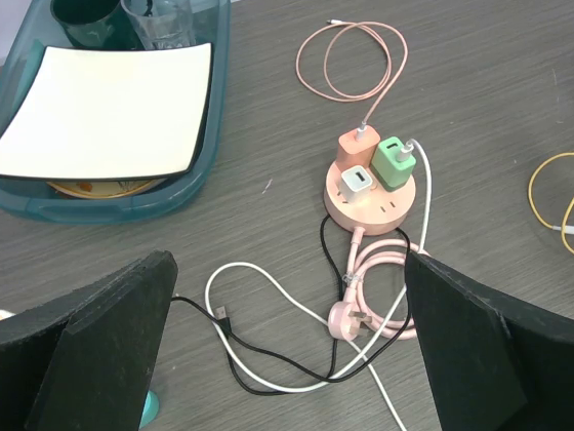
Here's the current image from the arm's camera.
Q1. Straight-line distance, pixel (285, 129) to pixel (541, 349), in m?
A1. approx. 0.470 m

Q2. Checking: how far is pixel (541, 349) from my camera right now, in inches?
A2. approx. 2.7 in

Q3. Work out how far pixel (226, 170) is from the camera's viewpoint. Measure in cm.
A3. approx. 49.4 cm

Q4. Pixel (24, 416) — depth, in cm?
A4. approx. 6.9 cm

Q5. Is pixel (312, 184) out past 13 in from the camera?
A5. yes

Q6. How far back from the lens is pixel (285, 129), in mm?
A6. approx. 517 mm

